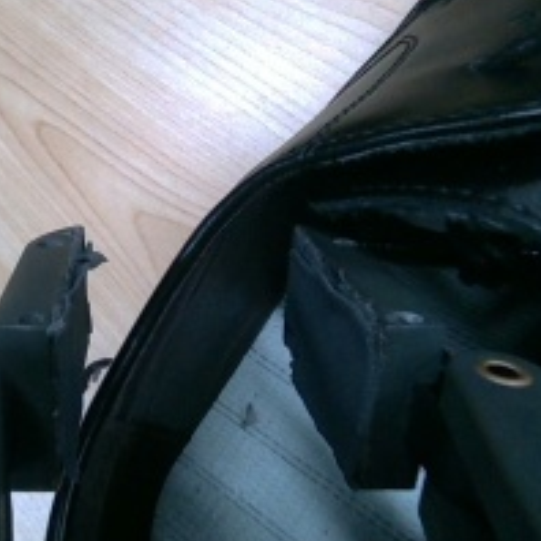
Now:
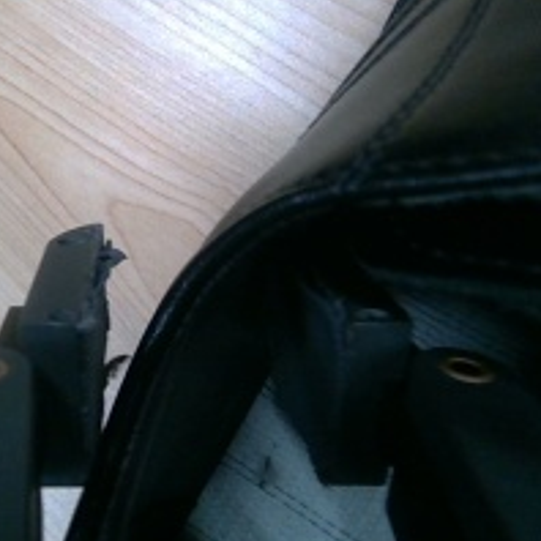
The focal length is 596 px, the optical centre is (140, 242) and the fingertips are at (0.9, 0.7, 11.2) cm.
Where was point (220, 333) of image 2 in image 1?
[216, 297]
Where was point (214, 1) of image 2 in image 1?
[231, 58]
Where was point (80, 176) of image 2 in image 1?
[112, 191]
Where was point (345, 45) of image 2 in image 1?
[332, 96]
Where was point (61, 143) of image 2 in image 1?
[99, 164]
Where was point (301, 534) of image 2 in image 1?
[273, 466]
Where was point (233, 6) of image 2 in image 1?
[246, 63]
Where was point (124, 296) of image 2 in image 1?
[142, 290]
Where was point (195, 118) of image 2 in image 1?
[209, 149]
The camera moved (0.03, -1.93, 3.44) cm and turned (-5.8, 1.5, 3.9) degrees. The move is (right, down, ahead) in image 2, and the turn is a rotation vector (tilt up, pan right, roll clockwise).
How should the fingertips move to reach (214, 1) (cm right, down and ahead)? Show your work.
Match in image 1: (231, 58)
Lens distortion: small
Without the rotation = (231, 58) rotated by (5.8, -1.5, -3.9) degrees = (203, -15)
Shift in y = -15 - 1 = -16 px
Pixels from centre = -15 - 242 = -257 px
Depth = (focal length * move down - pixels from centre * move ahead) / shift = (596 * (-1.93) - (-257) * 3.44) / (-16) = (-1150.28 - (-884.08)) / (-16) = -266.2 / (-16) = 16.6 cm
Right of the camera = (x - centre x) * depth / focal length = (214 - 140) * 16.6 / 596 = 2.1 cm
Down from the camera = (y - centre y) * depth / focal length = (1 - 242) * 16.6 / 596 = -6.7 cm
Offset = (right, down, depth) - fingertips = (2.1, -6.7, 16.6) - (0.9, 0.7, 11.2) = (1.2, -7.4, 5.4) cm
Between the fingers? no
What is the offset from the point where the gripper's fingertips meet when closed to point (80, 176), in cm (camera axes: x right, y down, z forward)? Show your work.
Match in image 1: (112, 191)
Lens distortion: small
Without the rotation = (112, 191) rotated by (5.8, -1.5, -3.9) degrees = (90, 132)
Shift in y = 132 - 176 = -44 px
Pixels from centre = 132 - 242 = -110 px
Depth = (focal length * move down - pixels from centre * move ahead) / shift = (596 * (-1.93) - (-110) * 3.44) / (-44) = (-1150.28 - (-378.4)) / (-44) = -771.88 / (-44) = 17.5 cm
Right of the camera = (x - centre x) * depth / focal length = (80 - 140) * 17.5 / 596 = -1.8 cm
Down from the camera = (y - centre y) * depth / focal length = (176 - 242) * 17.5 / 596 = -1.9 cm
Offset = (right, down, depth) - fingertips = (-1.8, -1.9, 17.5) - (0.9, 0.7, 11.2) = (-2.7, -2.6, 6.3) cm
Between the fingers? no
